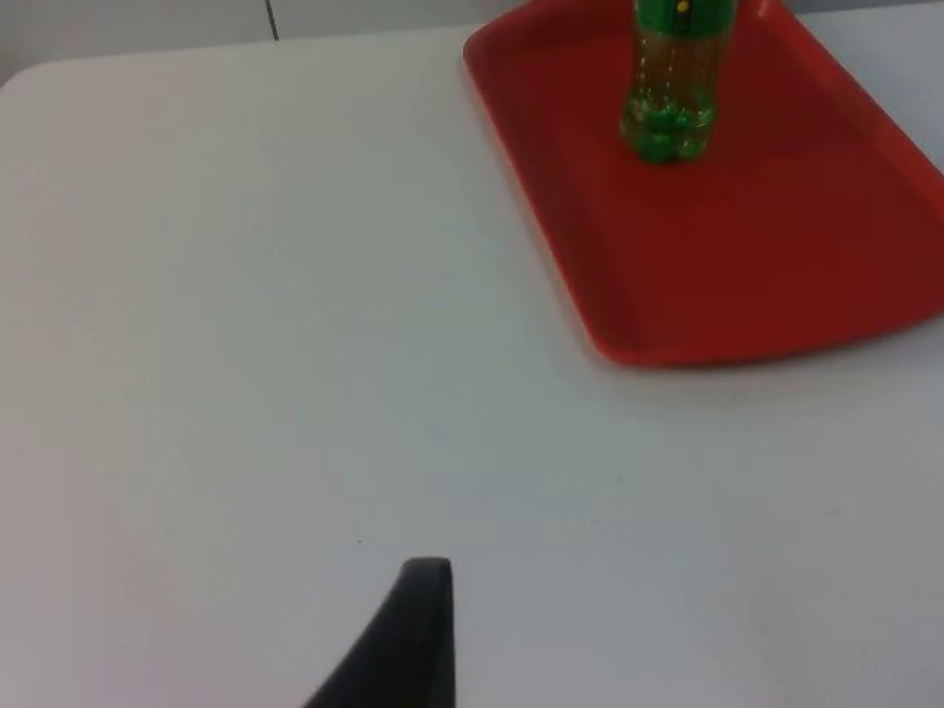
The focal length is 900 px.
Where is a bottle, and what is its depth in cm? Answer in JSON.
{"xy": [680, 36], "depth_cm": 53.2}
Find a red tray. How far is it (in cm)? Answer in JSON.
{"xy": [794, 242], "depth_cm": 56.2}
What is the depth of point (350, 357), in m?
0.516
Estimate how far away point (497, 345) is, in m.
0.518
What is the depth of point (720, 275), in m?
0.546
